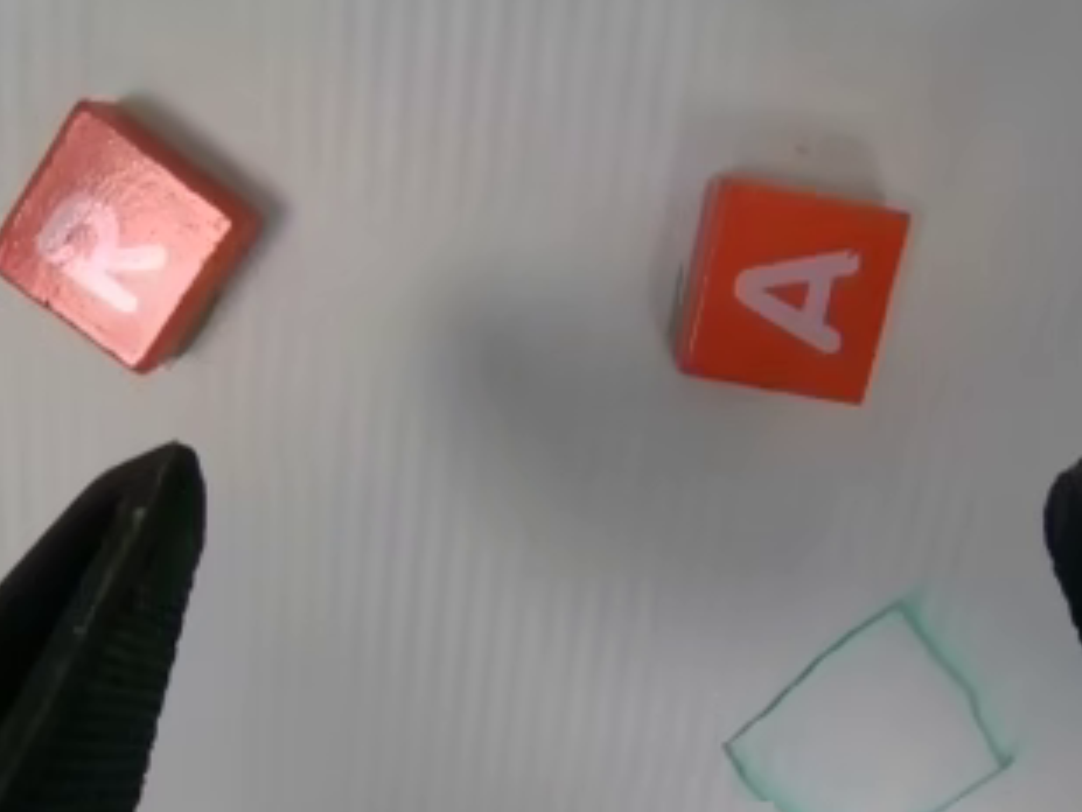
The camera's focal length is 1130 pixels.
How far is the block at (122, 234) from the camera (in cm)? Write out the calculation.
Actual size ≈ 3.1 cm
Edge pixels: (63, 321), (179, 154)
Size in the image = √((179 − 63)² + (321 − 154)²) = 203 px
Depth = focal length × actual size / size in the image = 1130 × 3.1 / 203 = 17.3 cm
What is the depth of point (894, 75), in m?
0.172
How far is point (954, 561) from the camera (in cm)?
19.7
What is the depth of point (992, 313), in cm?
18.3
